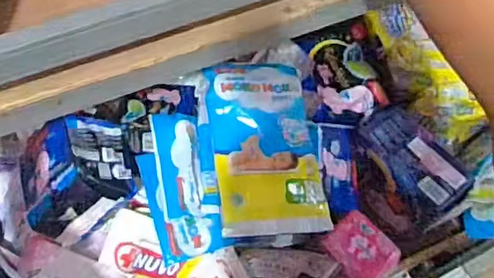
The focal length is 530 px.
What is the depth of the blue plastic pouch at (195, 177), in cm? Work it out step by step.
Endpoints: (171, 114), (202, 254)
Real size ~ 17.8 cm
Size in the image = sqrt((202 - 171)**2 + (254 - 114)**2) = 143 px
Depth = focal length * real size / size in the image = 530 * 17.8 / 143 = 66.0 cm
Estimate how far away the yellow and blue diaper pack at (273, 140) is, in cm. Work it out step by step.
Endpoints: (247, 63), (276, 234)
Real size ~ 21.9 cm
Size in the image = sqrt((276 - 247)**2 + (234 - 63)**2) = 173 px
Depth = focal length * real size / size in the image = 530 * 21.9 / 173 = 67.1 cm
